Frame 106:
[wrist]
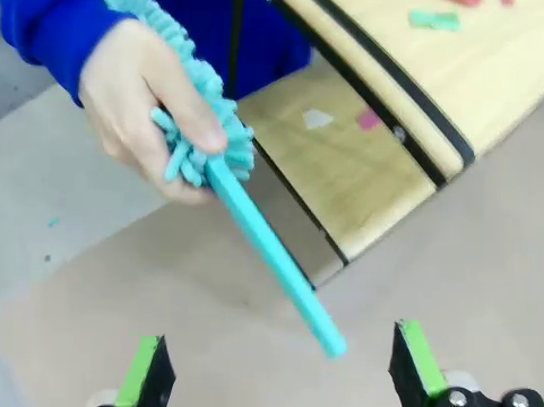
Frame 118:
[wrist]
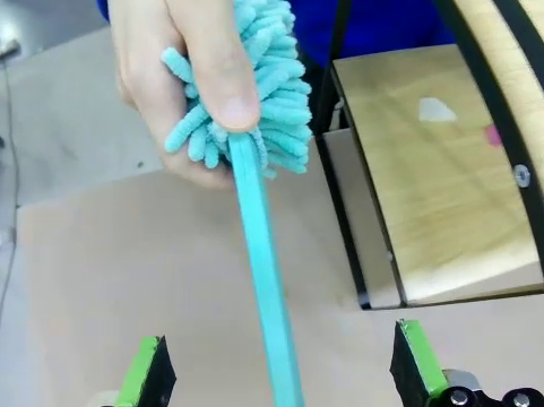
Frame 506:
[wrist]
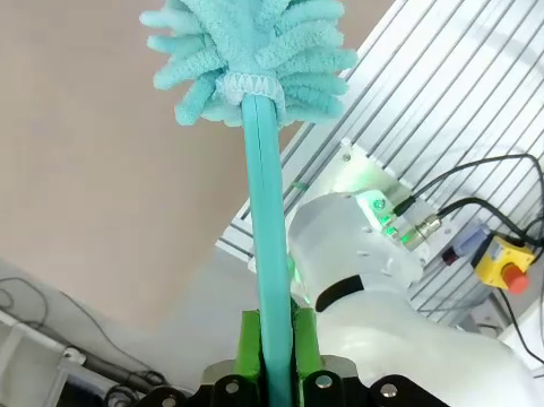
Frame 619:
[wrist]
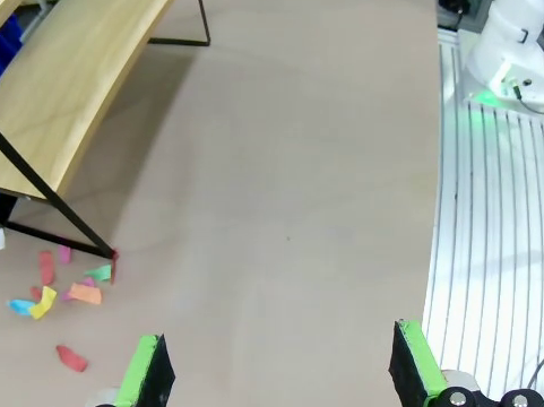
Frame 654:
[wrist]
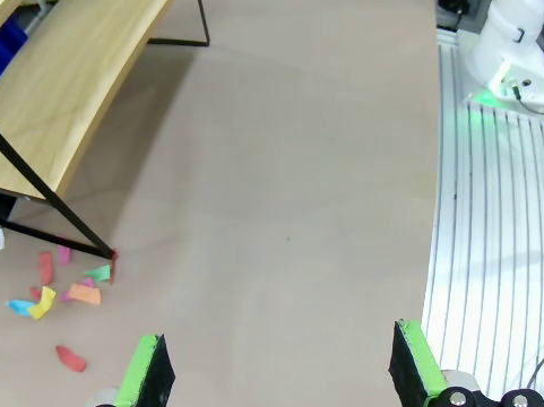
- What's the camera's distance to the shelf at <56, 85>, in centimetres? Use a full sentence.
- Looking through the camera, the shelf at <56, 85> is about 43.5 centimetres away.
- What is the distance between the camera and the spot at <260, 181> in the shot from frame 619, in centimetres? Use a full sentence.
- From where the picture was taken, the spot at <260, 181> in the shot from frame 619 is about 54.5 centimetres away.
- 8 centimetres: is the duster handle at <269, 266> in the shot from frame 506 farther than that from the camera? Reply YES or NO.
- YES.
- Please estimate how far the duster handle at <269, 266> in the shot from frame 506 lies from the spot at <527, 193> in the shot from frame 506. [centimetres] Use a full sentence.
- As the crow flies, the duster handle at <269, 266> in the shot from frame 506 to the spot at <527, 193> in the shot from frame 506 is 63.0 centimetres.
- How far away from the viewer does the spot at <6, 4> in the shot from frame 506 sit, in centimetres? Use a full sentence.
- The spot at <6, 4> in the shot from frame 506 has a depth from the camera of 30.6 centimetres.
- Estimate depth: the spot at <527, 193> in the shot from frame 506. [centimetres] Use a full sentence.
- The spot at <527, 193> in the shot from frame 506 lies at roughly 58.4 centimetres from the camera.
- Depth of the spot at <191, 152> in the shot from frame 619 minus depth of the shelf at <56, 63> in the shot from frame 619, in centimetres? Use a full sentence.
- Taking the shelf at <56, 63> in the shot from frame 619 as the reference, the spot at <191, 152> in the shot from frame 619 is farther away by 12.0 centimetres.
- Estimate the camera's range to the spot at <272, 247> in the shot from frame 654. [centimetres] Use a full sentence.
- The camera sees the spot at <272, 247> in the shot from frame 654 at a depth of 50.2 centimetres.
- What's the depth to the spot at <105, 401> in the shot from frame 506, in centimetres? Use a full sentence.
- The spot at <105, 401> in the shot from frame 506 appears at a camera distance of 160.1 centimetres.
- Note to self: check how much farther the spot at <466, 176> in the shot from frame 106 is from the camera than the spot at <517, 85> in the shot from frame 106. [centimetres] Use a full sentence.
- The front-to-back separation from the spot at <517, 85> in the shot from frame 106 back to the spot at <466, 176> in the shot from frame 106 is 37.5 centimetres.
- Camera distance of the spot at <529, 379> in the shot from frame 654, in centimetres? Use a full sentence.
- The camera depth at the spot at <529, 379> in the shot from frame 654 is 51.8 centimetres.
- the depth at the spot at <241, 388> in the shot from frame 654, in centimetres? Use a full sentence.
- In camera coordinates, the spot at <241, 388> in the shot from frame 654 has a depth of 42.6 centimetres.
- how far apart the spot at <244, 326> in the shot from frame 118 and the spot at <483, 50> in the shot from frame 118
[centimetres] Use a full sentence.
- The Euclidean distance from the spot at <244, 326> in the shot from frame 118 to the spot at <483, 50> in the shot from frame 118 measures 36.9 centimetres.
